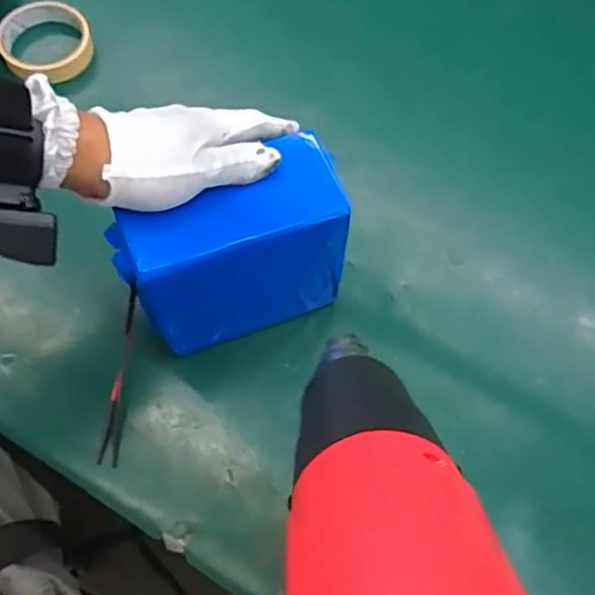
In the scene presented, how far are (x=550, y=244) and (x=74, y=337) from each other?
430mm

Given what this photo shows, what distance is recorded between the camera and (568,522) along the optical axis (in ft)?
1.474

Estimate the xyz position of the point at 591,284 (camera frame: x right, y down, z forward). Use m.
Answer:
(0.267, -0.009, 0.553)

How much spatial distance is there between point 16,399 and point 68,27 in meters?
0.382

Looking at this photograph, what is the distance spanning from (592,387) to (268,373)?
10.76 inches

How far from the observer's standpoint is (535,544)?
444 millimetres

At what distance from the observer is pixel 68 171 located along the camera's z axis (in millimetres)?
369

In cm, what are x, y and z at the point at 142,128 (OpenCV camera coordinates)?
(-9.1, -9.8, 38.2)

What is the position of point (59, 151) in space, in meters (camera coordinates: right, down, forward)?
(-0.130, -0.078, 0.354)

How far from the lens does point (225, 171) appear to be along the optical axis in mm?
395

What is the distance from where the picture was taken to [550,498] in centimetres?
46.0

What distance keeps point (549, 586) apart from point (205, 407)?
0.293m

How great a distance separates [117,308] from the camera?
1.730 feet

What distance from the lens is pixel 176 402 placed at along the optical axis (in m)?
0.491

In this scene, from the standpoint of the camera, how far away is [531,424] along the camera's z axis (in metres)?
0.490

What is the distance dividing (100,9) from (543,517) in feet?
2.224

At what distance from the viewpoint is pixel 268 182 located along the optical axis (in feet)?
1.367
